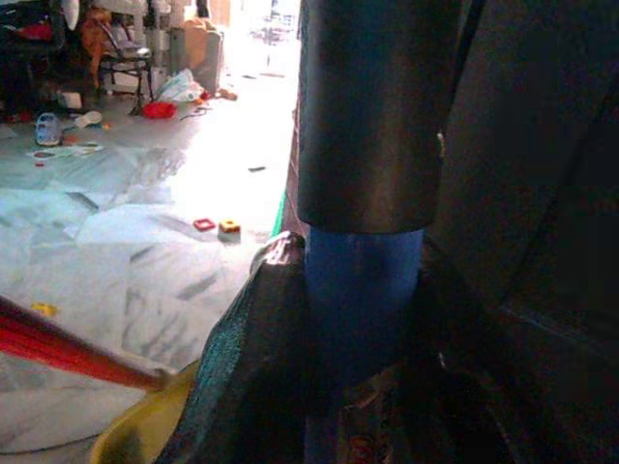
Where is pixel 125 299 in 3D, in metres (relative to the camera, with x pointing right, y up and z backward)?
(-0.541, -0.211, -1.150)

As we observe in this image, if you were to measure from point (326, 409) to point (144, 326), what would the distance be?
1118 millimetres

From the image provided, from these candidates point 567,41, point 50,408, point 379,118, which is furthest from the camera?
point 50,408

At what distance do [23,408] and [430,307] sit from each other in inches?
42.18

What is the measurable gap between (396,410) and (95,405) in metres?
0.998

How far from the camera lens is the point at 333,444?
0.077m

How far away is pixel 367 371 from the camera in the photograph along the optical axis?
0.070 metres

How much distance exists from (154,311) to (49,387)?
29.7 centimetres

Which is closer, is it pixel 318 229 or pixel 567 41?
pixel 318 229

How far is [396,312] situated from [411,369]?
0.035 ft

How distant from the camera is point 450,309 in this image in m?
0.063

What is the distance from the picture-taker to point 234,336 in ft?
0.201

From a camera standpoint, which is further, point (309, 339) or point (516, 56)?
point (516, 56)

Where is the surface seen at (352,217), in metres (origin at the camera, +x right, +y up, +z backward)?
(0.007, 0.001, -0.061)

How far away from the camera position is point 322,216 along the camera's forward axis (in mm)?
63

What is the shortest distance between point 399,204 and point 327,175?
0.47 inches

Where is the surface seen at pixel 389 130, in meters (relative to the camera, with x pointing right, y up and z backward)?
(0.012, 0.014, -0.058)

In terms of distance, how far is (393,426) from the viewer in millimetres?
74

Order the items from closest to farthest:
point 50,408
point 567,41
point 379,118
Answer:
point 379,118 → point 567,41 → point 50,408

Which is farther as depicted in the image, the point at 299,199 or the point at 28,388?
the point at 28,388

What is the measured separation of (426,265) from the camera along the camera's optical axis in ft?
0.241

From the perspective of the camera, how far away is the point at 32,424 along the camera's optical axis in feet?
2.690

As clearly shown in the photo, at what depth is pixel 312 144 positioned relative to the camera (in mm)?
63
